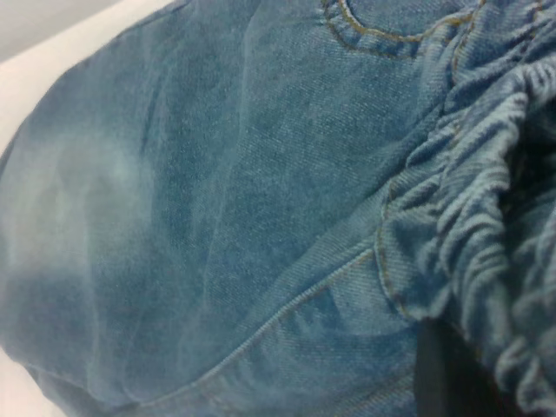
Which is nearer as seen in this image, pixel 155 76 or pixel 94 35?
pixel 155 76

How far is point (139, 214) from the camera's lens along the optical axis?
275mm

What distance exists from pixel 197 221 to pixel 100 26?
306 mm

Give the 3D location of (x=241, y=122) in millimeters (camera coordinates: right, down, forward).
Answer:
(-13, -39, 226)

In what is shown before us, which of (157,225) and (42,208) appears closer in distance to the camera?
(157,225)

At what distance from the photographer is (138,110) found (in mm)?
286

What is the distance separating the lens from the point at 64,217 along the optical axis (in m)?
0.32

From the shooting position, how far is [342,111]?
19.0 centimetres

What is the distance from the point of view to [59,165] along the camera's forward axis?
13.14 inches

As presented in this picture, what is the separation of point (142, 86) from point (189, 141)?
0.06m

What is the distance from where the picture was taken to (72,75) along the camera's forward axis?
34.3cm

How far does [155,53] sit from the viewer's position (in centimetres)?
28.5

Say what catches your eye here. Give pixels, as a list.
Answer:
- waistband (473, 217)

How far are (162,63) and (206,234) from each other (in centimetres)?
10.2

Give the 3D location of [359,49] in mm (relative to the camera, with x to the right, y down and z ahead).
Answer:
(31, -59, 190)

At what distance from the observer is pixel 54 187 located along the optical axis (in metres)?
0.34

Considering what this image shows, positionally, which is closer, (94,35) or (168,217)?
(168,217)

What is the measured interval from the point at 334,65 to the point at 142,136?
0.12 m
